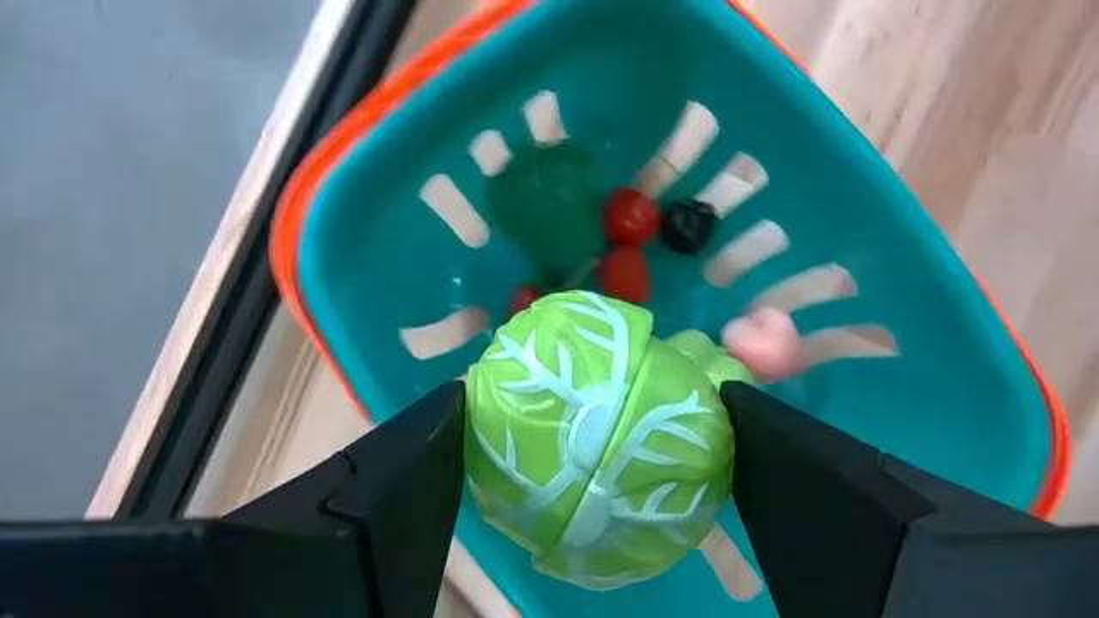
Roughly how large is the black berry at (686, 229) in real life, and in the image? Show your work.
True size ≈ 2.3 cm
Edge pixels: (681, 253), (694, 201)
Size in pixels = √((694 - 681)² + (253 - 201)²) = 54 px
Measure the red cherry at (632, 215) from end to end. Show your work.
True size ≈ 2.3 cm
Edge pixels: (632, 189), (632, 244)
Size in pixels = 244 - 189 = 55 px
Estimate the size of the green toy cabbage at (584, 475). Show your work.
True size ≈ 4.9 cm
Edge pixels: (552, 574), (640, 310)
Size in pixels = √((640 - 552)² + (574 - 310)²) = 278 px
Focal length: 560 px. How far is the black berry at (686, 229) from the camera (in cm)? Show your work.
Depth = focal length · true size / size in pixels = 560 · 2.3 / 54 = 23.9 cm
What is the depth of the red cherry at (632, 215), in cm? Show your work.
Depth = focal length · true size / size in pixels = 560 · 2.3 / 55 = 23.4 cm
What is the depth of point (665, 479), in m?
0.089
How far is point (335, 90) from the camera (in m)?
0.262
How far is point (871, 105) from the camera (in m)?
0.258
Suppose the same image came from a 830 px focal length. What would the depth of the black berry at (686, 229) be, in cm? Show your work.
Depth = focal length · true size / size in pixels = 830 · 2.3 / 54 = 35.4 cm
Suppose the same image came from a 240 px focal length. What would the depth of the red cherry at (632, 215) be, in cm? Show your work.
Depth = focal length · true size / size in pixels = 240 · 2.3 / 55 = 10.0 cm
